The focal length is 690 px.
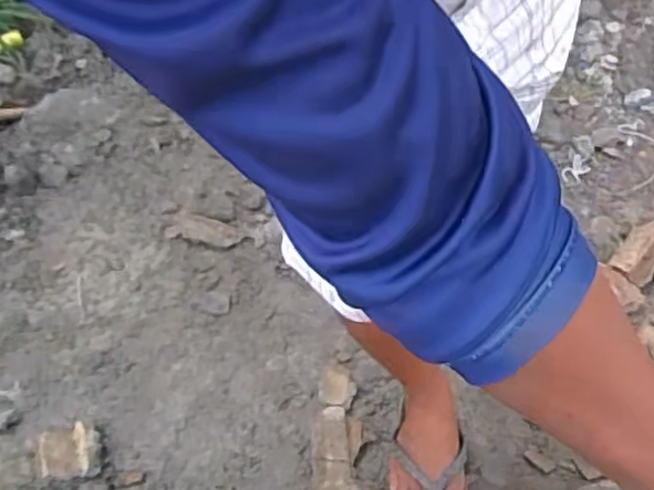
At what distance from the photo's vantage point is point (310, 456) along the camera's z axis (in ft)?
3.295

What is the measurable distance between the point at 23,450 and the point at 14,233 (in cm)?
47.8

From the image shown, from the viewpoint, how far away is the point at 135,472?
106.4 centimetres

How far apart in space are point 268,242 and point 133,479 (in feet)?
1.566

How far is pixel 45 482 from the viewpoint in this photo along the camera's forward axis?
1.074 metres

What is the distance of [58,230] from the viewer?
4.670 feet

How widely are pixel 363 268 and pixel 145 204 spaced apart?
1223mm

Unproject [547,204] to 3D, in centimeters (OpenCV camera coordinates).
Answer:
(9.7, -1.8, 29.3)

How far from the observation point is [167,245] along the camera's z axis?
1374 mm

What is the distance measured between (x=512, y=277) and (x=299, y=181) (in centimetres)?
10.1

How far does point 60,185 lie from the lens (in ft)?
4.883

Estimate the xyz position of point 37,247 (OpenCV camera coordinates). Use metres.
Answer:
(-0.516, 0.012, 1.415)

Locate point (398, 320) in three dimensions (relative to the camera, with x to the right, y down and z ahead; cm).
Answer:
(3.1, 3.2, 29.0)

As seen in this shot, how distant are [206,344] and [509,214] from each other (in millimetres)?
966

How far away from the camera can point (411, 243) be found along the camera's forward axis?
0.271 m

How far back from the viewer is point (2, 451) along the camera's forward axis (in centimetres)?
112.0

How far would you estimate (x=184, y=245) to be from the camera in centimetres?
136.9
